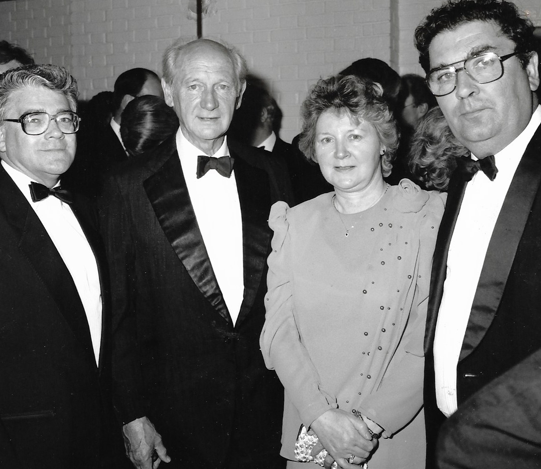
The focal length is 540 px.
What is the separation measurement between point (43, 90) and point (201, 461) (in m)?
1.51

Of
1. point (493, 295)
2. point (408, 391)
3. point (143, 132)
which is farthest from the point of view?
point (143, 132)

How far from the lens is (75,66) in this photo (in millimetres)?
5243

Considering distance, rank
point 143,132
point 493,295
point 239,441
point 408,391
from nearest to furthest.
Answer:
point 493,295, point 408,391, point 239,441, point 143,132

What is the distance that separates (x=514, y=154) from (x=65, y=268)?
4.80ft

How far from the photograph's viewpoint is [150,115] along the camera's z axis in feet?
8.79

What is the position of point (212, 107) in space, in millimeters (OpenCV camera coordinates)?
(-228, -500, 2110)

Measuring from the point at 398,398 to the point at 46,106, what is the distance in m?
1.56

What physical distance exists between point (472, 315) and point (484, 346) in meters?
0.09

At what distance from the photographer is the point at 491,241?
1528 mm

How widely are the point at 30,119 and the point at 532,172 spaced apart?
161 cm

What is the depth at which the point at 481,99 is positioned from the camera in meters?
1.62

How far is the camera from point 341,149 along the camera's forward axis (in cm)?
189

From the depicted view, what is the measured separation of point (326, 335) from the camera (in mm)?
1878

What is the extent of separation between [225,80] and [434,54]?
2.77 ft

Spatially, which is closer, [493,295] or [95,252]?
[493,295]

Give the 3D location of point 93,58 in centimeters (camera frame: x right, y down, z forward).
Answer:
(-170, -169, 514)

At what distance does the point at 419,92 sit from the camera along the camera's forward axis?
4.94 metres

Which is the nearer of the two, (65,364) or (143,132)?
(65,364)

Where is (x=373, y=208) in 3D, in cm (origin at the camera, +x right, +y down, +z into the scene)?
(37, -9, 193)

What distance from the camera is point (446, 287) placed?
1.68 metres

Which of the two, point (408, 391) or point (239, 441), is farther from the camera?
point (239, 441)

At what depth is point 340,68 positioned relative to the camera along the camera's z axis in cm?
495
